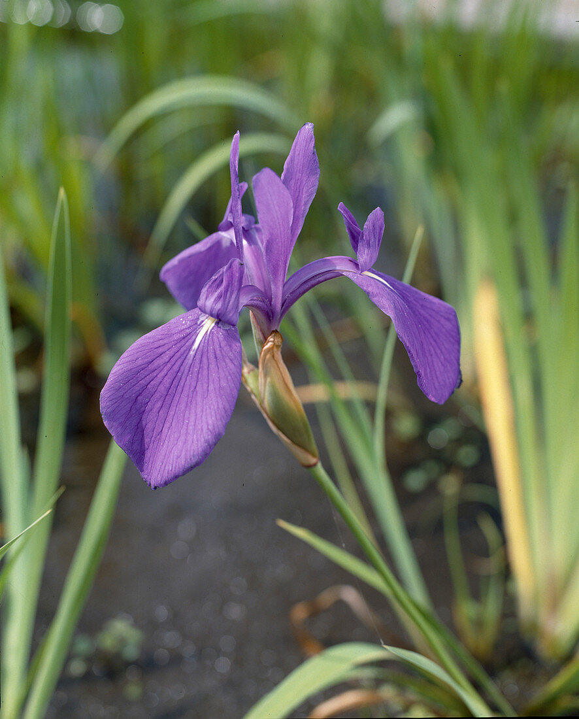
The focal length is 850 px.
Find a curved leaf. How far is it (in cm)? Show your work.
Pixel: (193, 98)
Edge pixels: (102, 142), (270, 93)
Apparent size = sqrt((270 - 102)^2 + (142 - 93)^2) = 175 px
True size ≈ 11.5 cm
Depth = focal length * true size / apparent size = 850 * 11.5 / 175 = 55.9 cm
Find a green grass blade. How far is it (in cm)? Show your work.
Pixel: (364, 461)
Edge pixels: (295, 306), (429, 604)
Apparent size = sqrt((429 - 295)^2 + (604 - 306)^2) = 327 px
True size ≈ 14.8 cm
Depth = focal length * true size / apparent size = 850 * 14.8 / 327 = 38.5 cm
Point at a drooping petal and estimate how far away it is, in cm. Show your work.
Pixel: (174, 395)
Edge pixels: (138, 468), (212, 317)
Apparent size = sqrt((212 - 138)^2 + (468 - 317)^2) = 168 px
True size ≈ 5.1 cm
Depth = focal length * true size / apparent size = 850 * 5.1 / 168 = 25.8 cm
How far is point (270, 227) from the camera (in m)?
0.285
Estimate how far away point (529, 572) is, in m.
0.460
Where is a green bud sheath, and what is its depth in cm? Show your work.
Pixel: (284, 403)
Edge pixels: (264, 343), (306, 465)
Apparent size = sqrt((306 - 264)^2 + (465 - 343)^2) = 129 px
True size ≈ 4.3 cm
Depth = focal length * true size / apparent size = 850 * 4.3 / 129 = 28.3 cm
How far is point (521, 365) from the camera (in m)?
0.446
